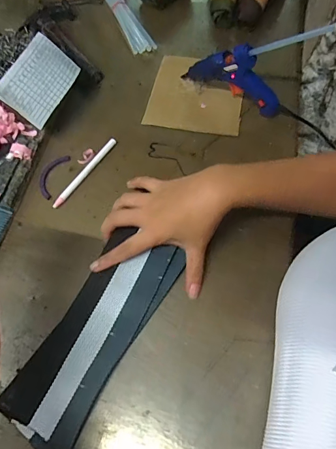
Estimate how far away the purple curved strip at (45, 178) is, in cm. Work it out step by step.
Edges: (68, 155), (46, 199)
True size across the line of sight ≈ 6.6 cm
Size in the image = sqrt((68 - 46)^2 + (199 - 155)^2) = 49 px
Focal length ≈ 380 px
Depth = focal length * true size / size in the image = 380 * 6.6 / 49 = 51.2 cm
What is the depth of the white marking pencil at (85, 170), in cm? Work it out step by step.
Edges: (115, 139), (53, 208)
True size across the line of sight ≈ 12.2 cm
Size in the image = sqrt((115 - 53)^2 + (208 - 139)^2) = 93 px
Depth = focal length * true size / size in the image = 380 * 12.2 / 93 = 49.8 cm
